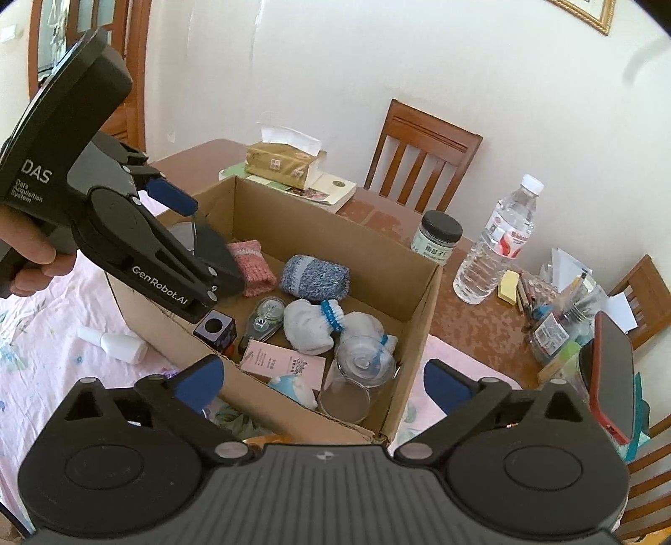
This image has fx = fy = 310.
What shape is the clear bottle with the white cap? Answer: It is roughly cylindrical, narrowing towards the cap.
Kindly provide the distance between the small white bottle near (111, 340) and the spot near (222, 259). I need it in centimeters. Answer: 18.1
Say the depth of the spot at (415, 204). I need it in centimeters. Answer: 124.0
what is distance of the spot near (222, 259) to the camera
I need it in centimeters. Answer: 22.0
For this image, is the small white bottle near (111, 340) less than 57 centimetres away from the camera? Answer: yes
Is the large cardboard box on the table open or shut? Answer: The cardboard box is open at the top.
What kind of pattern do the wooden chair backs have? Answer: The chair backs have a row of slats with gaps between them.
